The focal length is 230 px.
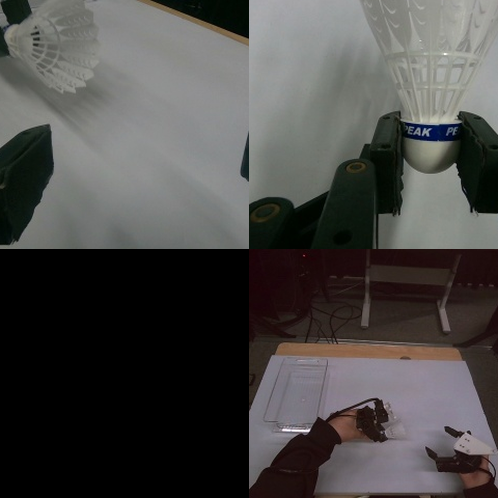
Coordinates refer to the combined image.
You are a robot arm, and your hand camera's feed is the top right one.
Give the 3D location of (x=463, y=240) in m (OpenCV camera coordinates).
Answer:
(0.059, 0.076, 0.143)

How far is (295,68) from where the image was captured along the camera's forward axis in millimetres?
160

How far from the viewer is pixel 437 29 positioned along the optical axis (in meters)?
0.06

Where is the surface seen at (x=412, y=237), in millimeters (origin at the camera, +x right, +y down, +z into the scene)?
(25, 72, 144)

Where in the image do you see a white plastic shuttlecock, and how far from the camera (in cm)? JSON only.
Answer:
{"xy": [432, 76], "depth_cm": 6.8}

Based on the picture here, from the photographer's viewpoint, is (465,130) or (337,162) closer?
(465,130)

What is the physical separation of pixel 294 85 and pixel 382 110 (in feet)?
0.19

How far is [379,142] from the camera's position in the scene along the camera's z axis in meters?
0.07

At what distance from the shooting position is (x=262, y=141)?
0.15 meters

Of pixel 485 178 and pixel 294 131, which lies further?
pixel 294 131

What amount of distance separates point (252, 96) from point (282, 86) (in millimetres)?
19

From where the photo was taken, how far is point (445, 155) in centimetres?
7.7

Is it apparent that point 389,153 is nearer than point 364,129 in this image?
Yes

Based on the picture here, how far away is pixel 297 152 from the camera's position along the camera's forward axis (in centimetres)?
15.3

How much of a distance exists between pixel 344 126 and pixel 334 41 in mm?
58

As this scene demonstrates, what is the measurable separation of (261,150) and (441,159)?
12.0cm

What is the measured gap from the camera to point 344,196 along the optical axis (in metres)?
0.06

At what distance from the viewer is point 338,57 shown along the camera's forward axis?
0.16 metres
